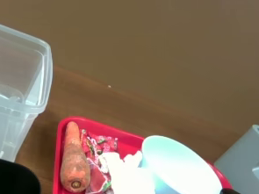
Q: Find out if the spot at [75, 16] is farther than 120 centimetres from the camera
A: no
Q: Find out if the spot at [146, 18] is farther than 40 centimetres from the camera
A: yes
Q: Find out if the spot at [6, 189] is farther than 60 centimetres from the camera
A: no
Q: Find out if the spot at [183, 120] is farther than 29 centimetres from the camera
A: yes
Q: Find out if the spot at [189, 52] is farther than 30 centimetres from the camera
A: yes
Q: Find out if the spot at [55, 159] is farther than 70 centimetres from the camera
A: no
